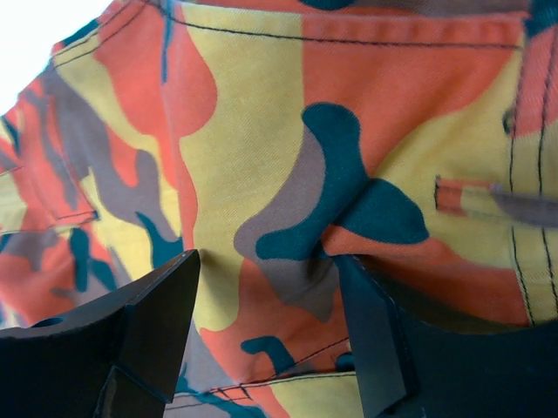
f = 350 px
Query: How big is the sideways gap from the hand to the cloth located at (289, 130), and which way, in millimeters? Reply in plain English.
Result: Approximately 8 millimetres to the right.
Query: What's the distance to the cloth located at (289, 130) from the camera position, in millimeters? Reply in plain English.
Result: Roughly 113 millimetres from the viewpoint.
